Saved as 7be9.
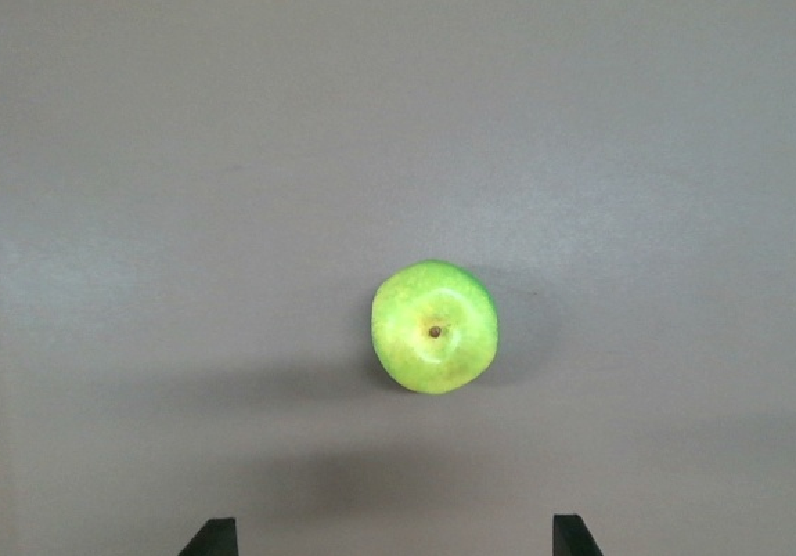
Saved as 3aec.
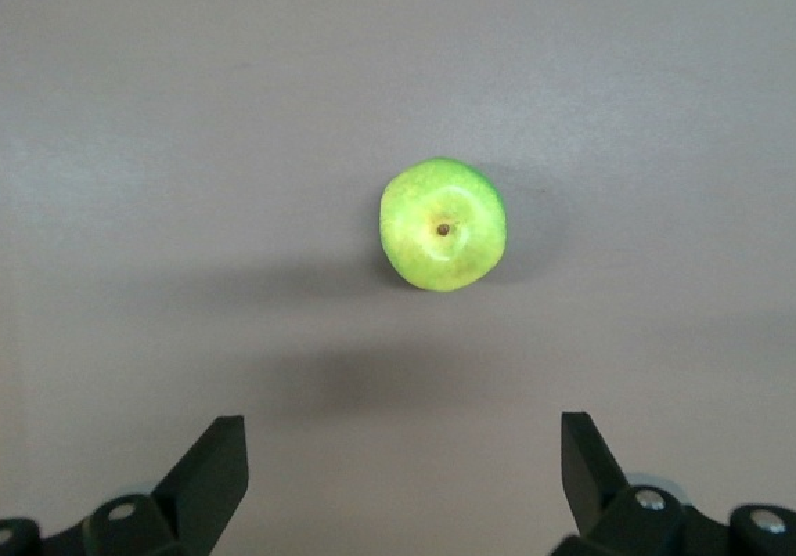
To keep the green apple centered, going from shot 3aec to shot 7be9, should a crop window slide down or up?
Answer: down
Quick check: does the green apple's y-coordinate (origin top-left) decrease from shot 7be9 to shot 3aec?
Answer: yes
